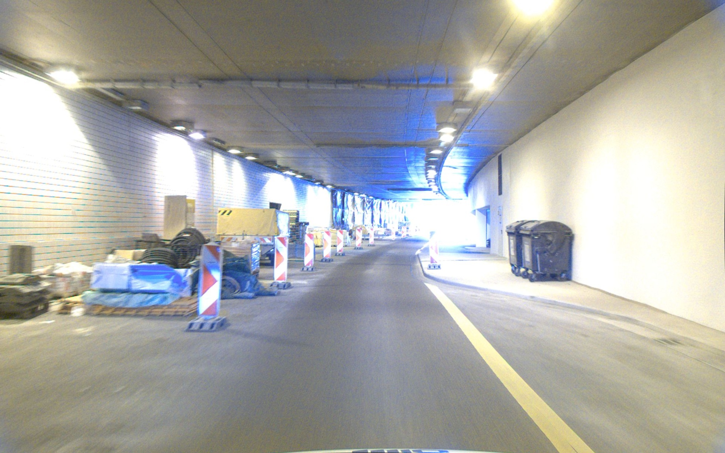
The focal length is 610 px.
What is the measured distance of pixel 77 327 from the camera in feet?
28.5

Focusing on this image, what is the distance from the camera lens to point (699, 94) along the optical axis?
913cm

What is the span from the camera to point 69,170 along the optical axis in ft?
44.6

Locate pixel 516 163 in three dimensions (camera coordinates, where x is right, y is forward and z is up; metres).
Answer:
(5.50, 22.63, 2.11)

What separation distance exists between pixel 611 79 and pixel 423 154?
14.6m

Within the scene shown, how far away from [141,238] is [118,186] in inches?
73.5

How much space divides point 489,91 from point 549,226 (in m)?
3.84

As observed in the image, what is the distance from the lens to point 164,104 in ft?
52.7

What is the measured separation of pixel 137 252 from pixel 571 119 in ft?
37.0

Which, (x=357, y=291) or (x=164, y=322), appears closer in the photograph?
(x=164, y=322)

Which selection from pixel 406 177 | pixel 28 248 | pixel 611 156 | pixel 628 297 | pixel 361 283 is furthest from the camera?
pixel 406 177

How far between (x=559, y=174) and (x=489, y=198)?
13332 millimetres

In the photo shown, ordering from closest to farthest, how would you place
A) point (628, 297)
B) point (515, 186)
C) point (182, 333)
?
1. point (182, 333)
2. point (628, 297)
3. point (515, 186)

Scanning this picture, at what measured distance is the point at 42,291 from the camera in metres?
11.3

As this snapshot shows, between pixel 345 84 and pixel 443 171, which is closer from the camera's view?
pixel 345 84

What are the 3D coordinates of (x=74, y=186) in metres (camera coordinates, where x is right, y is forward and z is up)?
(-6.66, 13.80, 0.78)

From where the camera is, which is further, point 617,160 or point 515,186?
point 515,186

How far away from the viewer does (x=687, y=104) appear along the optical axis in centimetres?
946

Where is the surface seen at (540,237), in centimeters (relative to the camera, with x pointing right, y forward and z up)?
(426, 1508, -34)

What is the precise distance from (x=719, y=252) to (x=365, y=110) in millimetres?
9872

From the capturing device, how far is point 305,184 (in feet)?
141

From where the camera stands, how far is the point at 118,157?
52.6 ft

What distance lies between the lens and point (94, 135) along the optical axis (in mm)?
14772
